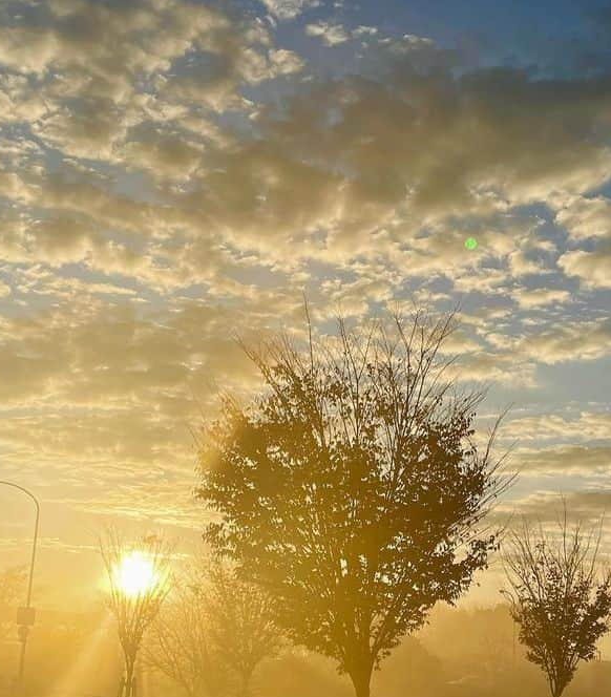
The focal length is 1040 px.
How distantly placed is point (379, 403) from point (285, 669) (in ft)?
179

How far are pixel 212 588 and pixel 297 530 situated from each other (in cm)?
3178

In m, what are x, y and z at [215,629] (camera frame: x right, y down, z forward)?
(-4.08, 12.77, 46.27)

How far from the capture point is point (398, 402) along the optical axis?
1719 centimetres

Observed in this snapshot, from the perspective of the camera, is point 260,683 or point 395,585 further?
point 260,683

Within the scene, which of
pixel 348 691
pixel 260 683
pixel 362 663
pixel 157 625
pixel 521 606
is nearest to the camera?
pixel 362 663

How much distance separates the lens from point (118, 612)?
36.2 meters

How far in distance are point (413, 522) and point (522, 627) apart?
1687 centimetres

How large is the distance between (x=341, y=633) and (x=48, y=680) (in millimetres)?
53458

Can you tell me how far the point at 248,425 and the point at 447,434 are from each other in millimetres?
3362

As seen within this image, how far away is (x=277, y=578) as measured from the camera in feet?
54.8

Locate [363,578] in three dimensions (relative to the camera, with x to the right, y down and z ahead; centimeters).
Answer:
(93, 369, 1632)

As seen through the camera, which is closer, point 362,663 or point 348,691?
point 362,663

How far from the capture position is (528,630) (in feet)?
100

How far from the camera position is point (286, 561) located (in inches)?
652

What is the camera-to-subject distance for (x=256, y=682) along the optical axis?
6285 cm

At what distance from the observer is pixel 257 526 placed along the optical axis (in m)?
16.9

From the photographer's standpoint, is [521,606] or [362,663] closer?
[362,663]

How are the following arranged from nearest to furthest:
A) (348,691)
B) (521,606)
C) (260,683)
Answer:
(521,606) → (260,683) → (348,691)

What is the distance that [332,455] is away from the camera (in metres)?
16.8

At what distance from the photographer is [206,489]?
58.1 feet

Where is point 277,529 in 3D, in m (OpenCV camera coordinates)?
(-0.45, 2.96, 16.74)

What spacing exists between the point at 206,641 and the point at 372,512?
38795 millimetres
